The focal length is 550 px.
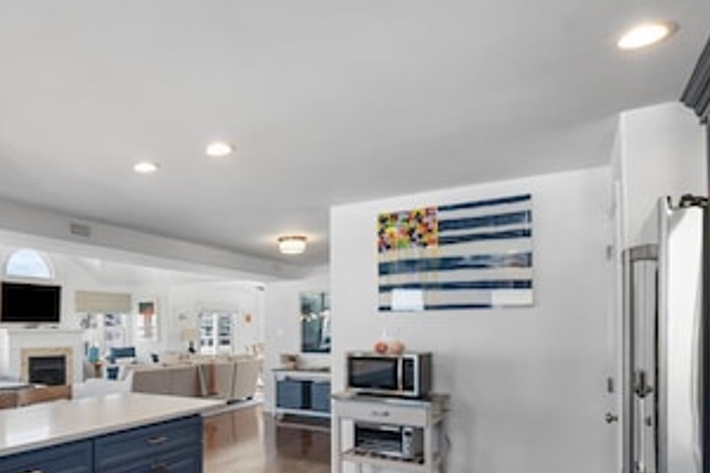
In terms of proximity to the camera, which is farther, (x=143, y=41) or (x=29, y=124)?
(x=29, y=124)

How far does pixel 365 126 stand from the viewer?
303 cm

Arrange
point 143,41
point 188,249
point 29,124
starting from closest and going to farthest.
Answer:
point 143,41 → point 29,124 → point 188,249

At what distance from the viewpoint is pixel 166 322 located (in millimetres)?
11962

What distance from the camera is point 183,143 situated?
9.87 feet

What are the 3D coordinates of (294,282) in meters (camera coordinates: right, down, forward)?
(-1.08, 0.77, 9.05)

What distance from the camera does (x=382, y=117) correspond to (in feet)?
9.58

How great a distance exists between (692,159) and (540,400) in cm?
172

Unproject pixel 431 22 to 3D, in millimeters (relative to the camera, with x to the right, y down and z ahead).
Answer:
(196, -685, 2107)

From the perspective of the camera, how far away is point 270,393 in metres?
8.45

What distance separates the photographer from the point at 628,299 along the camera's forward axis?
2651 millimetres

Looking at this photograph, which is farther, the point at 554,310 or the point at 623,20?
the point at 554,310

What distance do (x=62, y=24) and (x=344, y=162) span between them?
2.02 m

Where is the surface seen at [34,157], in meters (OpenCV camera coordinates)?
(-1.88, -0.49, 2.97)

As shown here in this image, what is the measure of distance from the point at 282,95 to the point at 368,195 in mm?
1972

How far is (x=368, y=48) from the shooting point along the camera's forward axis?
7.30 feet

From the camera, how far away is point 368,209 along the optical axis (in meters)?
4.64

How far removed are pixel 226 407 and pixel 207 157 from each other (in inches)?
263

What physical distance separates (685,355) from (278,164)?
7.59 ft

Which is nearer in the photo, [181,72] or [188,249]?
[181,72]

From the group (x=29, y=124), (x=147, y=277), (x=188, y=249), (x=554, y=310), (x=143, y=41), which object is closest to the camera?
(x=143, y=41)

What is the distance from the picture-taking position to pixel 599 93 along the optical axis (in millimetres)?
2880

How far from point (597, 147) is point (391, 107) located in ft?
4.66
